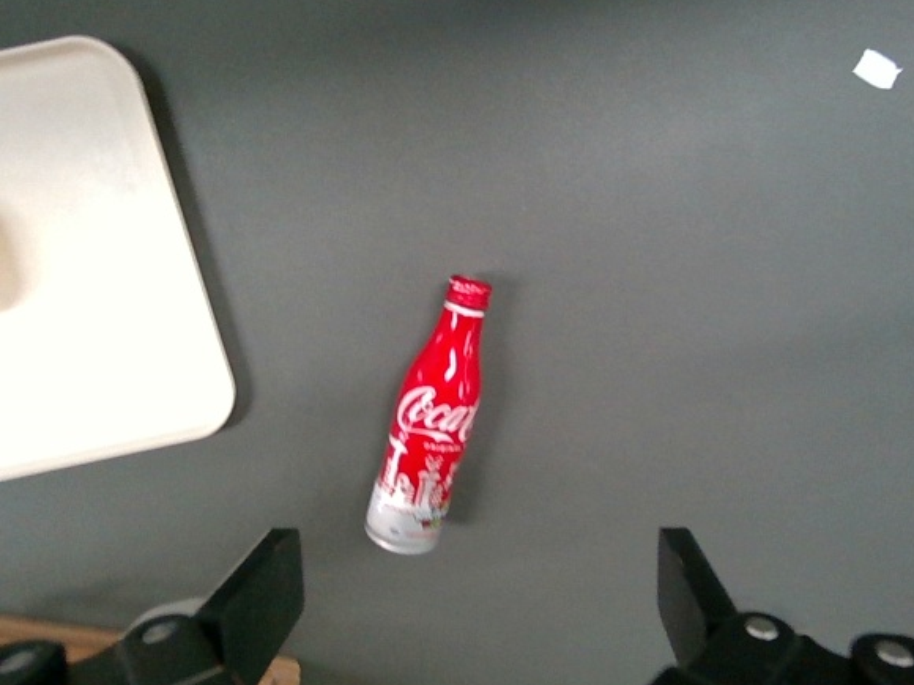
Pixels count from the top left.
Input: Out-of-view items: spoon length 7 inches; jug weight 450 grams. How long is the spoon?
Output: The spoon is 7 inches long.
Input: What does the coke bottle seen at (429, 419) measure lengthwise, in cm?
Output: 19.0 cm
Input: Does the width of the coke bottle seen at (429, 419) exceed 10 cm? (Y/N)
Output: N
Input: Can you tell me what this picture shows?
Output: A red and white Coca-Cola bottle lies on a plain grey surface beside a pale tray, with black gripper fingers at the bottom edge and a small white scrap in the upper right corner.
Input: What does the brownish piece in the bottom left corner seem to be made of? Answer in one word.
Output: Wood
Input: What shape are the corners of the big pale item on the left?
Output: They are rounded.
